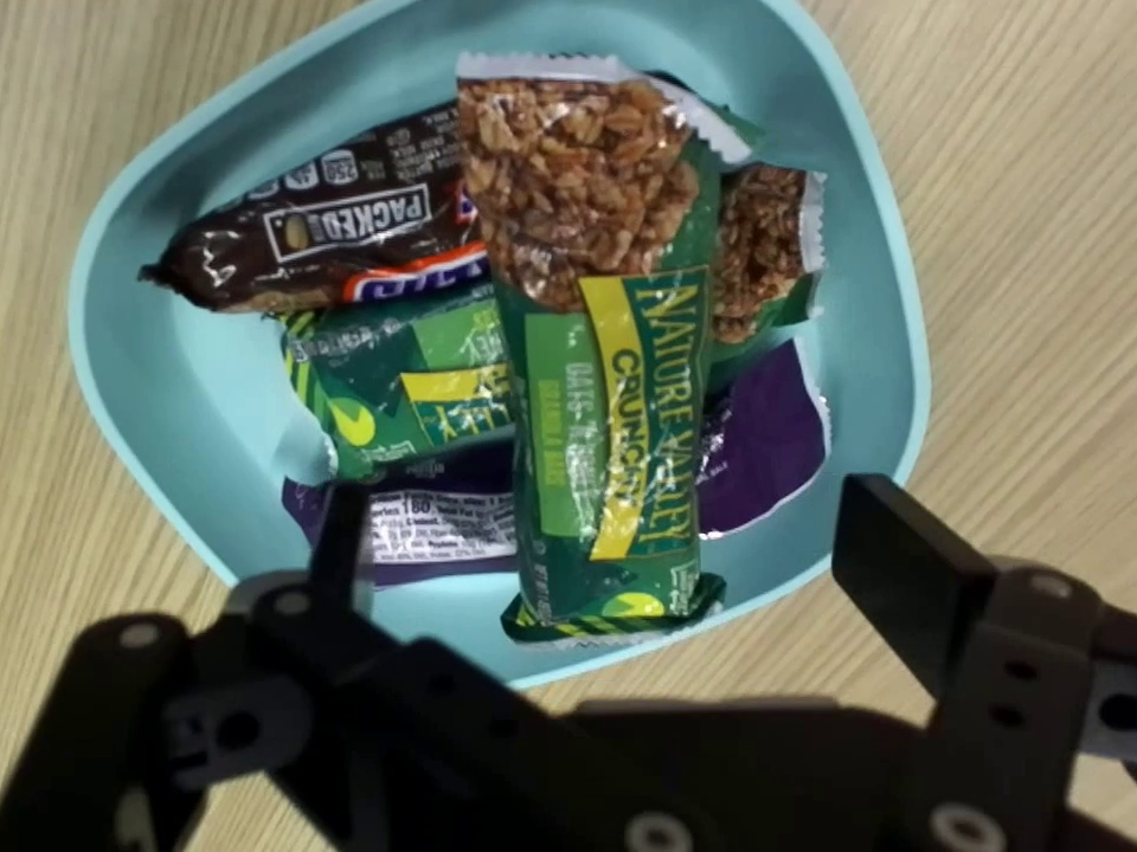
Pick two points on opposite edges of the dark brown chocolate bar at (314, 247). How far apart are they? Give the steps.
Real size ≈ 3.2 cm
Endpoints: (292, 169), (330, 305)
Size in pixels = √((330 − 292)² + (305 − 169)²) = 141 px
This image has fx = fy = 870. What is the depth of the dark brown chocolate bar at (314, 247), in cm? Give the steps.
Distance from the camera = focal length × real size / size in pixels = 870 × 3.2 / 141 = 19.7 cm
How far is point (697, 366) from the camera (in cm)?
18.5
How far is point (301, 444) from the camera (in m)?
0.248
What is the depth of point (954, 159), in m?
0.205
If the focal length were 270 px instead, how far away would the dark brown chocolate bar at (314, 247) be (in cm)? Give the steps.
Distance from the camera = focal length × real size / size in pixels = 270 × 3.2 / 141 = 6.1 cm
